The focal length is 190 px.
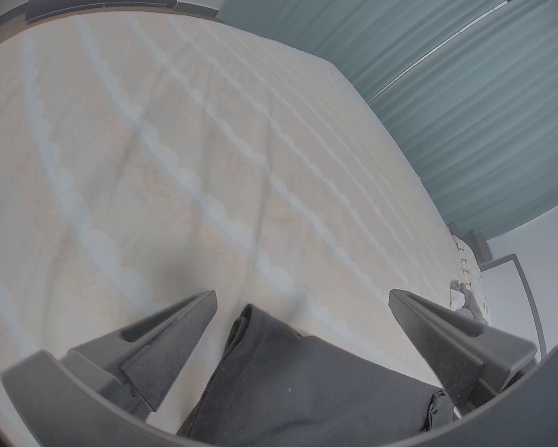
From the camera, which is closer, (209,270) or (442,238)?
(209,270)

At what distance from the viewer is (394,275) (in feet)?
0.913

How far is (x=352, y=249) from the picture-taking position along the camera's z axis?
23.2cm

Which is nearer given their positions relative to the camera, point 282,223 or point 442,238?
point 282,223

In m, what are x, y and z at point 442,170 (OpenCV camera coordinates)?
(1.257, -0.384, 1.091)

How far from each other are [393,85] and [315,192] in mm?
1353

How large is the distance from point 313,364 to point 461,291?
74.2 centimetres

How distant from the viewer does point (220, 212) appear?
0.147 m

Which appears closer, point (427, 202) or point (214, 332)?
point (214, 332)

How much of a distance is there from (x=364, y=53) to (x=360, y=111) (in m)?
0.784

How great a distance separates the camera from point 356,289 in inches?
8.19

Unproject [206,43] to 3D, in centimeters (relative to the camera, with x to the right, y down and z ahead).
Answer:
(-13.2, -29.1, 22.2)

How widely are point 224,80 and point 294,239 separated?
0.232m

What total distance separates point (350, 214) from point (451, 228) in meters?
1.720

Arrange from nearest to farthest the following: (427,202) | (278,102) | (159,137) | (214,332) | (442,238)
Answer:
(214,332) → (159,137) → (278,102) → (442,238) → (427,202)

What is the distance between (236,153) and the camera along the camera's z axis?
18.0cm

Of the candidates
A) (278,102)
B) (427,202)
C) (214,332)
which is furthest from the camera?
(427,202)

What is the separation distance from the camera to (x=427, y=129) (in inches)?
38.88

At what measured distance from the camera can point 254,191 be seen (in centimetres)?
17.6

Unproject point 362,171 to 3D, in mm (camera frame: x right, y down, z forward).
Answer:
(173, -108, 357)

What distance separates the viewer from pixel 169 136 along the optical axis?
5.59 inches

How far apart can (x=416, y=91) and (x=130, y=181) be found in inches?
60.74

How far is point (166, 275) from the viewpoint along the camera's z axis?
0.359 feet
